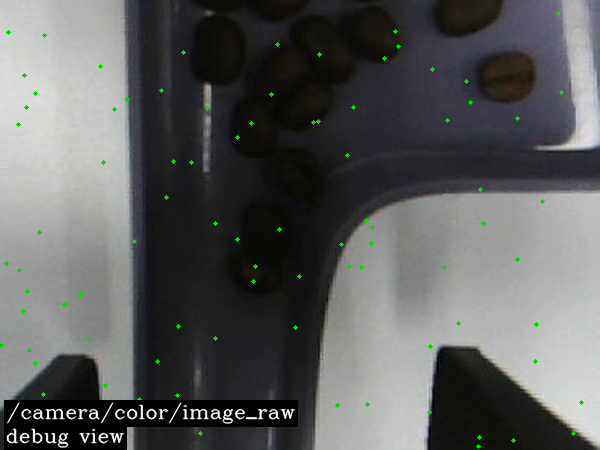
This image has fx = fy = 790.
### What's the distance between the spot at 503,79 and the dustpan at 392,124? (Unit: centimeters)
2 cm

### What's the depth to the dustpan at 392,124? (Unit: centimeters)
14 cm

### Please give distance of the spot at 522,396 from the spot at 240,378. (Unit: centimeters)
6 cm

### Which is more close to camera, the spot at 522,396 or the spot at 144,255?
the spot at 522,396

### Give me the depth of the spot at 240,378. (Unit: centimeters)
15 cm

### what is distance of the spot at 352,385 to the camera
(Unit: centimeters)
15 cm

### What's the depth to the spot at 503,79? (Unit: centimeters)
14 cm

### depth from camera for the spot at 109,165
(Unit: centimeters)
13 cm

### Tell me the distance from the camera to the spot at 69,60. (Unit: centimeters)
13 cm

